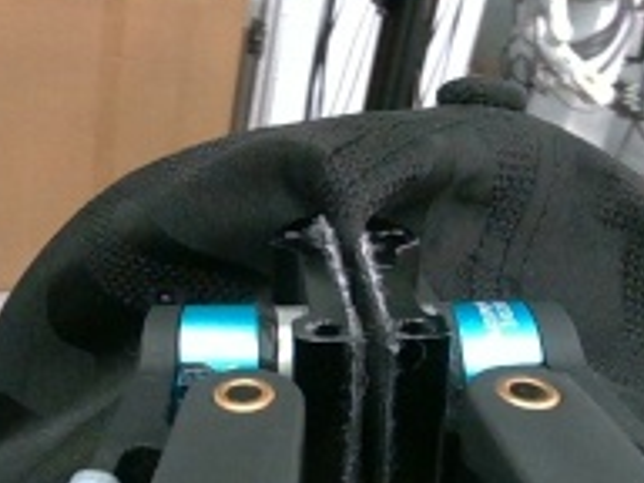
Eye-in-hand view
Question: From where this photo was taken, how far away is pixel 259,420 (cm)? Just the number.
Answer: 6.7

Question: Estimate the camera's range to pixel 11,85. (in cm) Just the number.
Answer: 180.0

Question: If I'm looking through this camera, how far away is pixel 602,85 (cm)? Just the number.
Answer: 286.2

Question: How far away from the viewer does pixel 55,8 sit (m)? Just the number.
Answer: 1.770

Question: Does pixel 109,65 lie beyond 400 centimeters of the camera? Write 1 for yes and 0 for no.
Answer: 0

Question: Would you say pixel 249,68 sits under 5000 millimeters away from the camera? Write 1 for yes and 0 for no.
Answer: 1

